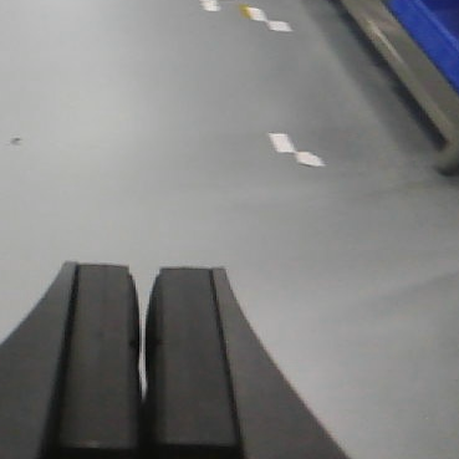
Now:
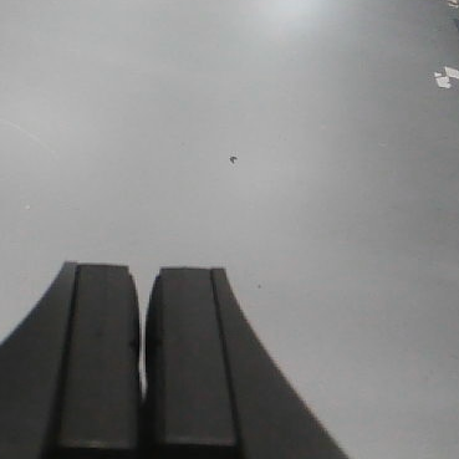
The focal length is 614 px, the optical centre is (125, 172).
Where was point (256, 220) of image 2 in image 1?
[230, 235]
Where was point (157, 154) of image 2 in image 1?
[125, 172]
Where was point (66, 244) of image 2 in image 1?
[35, 275]
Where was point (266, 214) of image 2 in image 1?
[240, 228]
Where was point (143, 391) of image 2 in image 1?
on the gripper
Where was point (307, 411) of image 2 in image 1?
on the gripper
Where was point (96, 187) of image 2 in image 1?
[64, 211]
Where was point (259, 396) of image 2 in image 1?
on the gripper
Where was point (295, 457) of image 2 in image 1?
on the gripper
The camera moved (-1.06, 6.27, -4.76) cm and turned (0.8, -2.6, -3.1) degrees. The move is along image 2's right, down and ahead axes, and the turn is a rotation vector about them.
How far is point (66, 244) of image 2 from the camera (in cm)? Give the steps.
Match in image 1: (35, 275)
Lens distortion: small
Without the rotation = (35, 275) rotated by (-0.8, 2.6, 3.1) degrees = (57, 279)
Parallax in y = 279 - 244 = 35 px
Pixels from centre = 279 - 172 = 107 px
Depth = (focal length × move down - pixels from centre × move ahead) / parallax = (614 × 6.27 - 107 × (-4.76)) / 35 = (3849.78 - (-509.32)) / 35 = 4359.1 / 35 = 124.5 cm
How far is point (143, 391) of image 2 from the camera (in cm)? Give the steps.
Match in image 1: it moves with the camera, so can't triangulate
Depth ≈ 9.7 cm
